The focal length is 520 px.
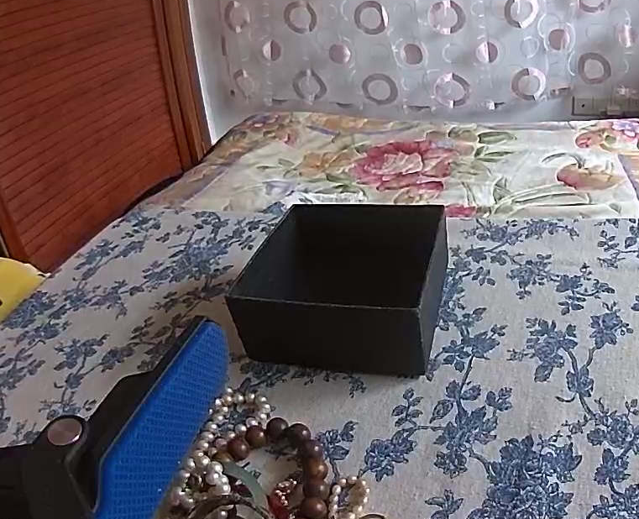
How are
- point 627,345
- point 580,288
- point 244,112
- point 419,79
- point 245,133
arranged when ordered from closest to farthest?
point 627,345, point 580,288, point 245,133, point 419,79, point 244,112

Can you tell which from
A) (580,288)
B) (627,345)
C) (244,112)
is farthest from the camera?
(244,112)

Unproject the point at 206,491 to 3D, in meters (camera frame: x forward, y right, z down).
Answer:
(0.256, -0.066, 0.125)

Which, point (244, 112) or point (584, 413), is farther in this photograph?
point (244, 112)

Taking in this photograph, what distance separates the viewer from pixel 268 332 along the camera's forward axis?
341mm

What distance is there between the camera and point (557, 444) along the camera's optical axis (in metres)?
0.253

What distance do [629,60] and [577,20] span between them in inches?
11.20

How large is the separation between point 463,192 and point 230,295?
2.932ft

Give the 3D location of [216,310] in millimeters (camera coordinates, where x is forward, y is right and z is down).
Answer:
(425, -87, 43)

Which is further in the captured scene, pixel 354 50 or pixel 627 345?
pixel 354 50

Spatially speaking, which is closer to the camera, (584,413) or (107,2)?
(584,413)

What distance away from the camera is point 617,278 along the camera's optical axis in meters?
0.354

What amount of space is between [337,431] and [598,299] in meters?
0.212

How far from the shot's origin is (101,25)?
1124mm

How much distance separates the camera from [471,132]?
1391 mm

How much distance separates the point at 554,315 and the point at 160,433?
1.047 ft

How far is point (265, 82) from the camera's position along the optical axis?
2.356 metres

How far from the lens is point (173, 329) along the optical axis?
0.411 metres

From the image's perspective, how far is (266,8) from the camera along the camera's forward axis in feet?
7.073

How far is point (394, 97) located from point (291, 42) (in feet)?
1.773

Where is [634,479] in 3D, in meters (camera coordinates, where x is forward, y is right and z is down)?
(0.219, 0.155, 0.124)

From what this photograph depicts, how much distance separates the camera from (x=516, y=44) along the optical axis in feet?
6.240

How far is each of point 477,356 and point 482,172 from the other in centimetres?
95.9
